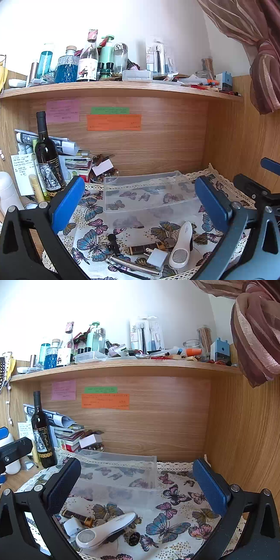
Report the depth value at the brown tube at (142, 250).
Roughly 209 mm.
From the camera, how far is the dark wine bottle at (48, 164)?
Roughly 286 mm.
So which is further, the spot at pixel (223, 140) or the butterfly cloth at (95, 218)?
The spot at pixel (223, 140).
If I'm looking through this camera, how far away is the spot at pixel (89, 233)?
Roughly 248 mm.
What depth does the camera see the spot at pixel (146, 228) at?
Roughly 280 mm.
